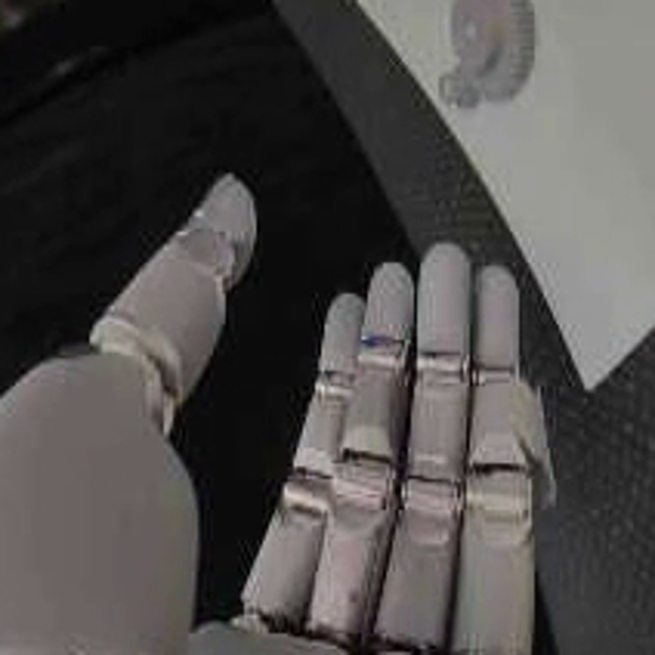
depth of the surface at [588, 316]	182 mm
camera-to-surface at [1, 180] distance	905 mm
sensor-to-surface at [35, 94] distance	1038 mm
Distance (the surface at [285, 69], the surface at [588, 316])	1061 mm
